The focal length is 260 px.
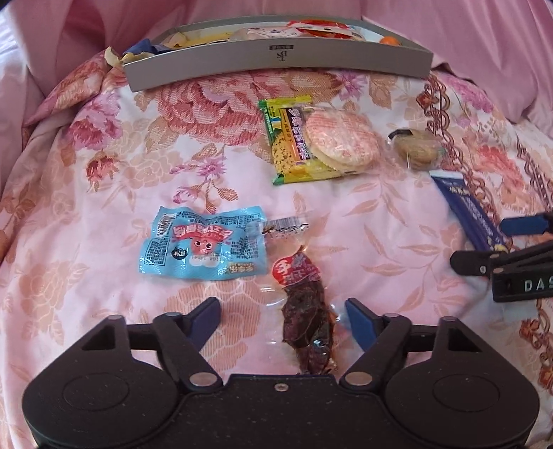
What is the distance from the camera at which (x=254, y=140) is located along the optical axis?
0.26 metres

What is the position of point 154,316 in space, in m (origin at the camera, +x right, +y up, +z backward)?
(-0.080, -0.059, -0.151)

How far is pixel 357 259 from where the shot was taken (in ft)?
0.58

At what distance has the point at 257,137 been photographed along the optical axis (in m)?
0.26

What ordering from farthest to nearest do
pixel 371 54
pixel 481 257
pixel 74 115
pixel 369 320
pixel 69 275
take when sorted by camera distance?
pixel 74 115 > pixel 371 54 > pixel 69 275 > pixel 481 257 > pixel 369 320

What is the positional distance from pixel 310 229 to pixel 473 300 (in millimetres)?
133

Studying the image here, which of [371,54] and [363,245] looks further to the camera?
[371,54]

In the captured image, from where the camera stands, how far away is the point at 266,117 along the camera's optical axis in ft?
0.82

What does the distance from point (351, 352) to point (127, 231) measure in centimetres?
18.6

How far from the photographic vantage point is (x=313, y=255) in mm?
179

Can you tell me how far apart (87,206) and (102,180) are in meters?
0.03

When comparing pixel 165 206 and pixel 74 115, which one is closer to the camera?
pixel 165 206

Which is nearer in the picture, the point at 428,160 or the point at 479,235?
the point at 479,235

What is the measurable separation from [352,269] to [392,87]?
8.82 inches

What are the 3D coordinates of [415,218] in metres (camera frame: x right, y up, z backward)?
(0.118, 0.007, -0.204)

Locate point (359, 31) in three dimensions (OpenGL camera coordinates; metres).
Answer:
(0.152, 0.366, -0.381)

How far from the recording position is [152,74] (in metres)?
0.22

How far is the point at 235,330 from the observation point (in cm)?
15.1

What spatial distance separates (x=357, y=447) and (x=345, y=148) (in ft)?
0.70

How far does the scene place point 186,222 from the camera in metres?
0.19

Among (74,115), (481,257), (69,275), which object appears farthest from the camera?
(74,115)

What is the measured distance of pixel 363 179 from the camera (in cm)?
22.7

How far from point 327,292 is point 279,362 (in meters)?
0.05
